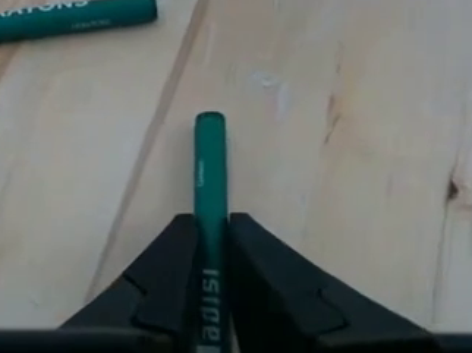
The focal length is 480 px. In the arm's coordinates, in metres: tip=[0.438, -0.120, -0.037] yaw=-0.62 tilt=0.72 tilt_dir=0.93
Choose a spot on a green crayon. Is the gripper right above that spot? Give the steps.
Green crayon: pixel (207, 236)
Where the gripper would land: (215, 241)
Offset right in the picture: about -0.005 m
Offset up in the picture: about -0.006 m
Picture right, in the arm's axes = (cos(yaw), sin(yaw)) = (cos(-0.62), sin(-0.62)) = (0.814, -0.581)
Picture up, in the arm's axes = (-sin(yaw), cos(yaw)) = (0.581, 0.814)
Move = offset right * picture right + offset up * picture up = -0.005 * (0.814, -0.581) + (-0.006) * (0.581, 0.814) = (-0.008, -0.002) m
Target = tip + move = (0.438, -0.120) + (-0.008, -0.002) = (0.430, -0.122) m
Length of the move = sqrt((-0.008)^2 + (-0.002)^2) = 0.008 m
Lined up (within 0.02 m)? 0.008 < 0.02, so yes
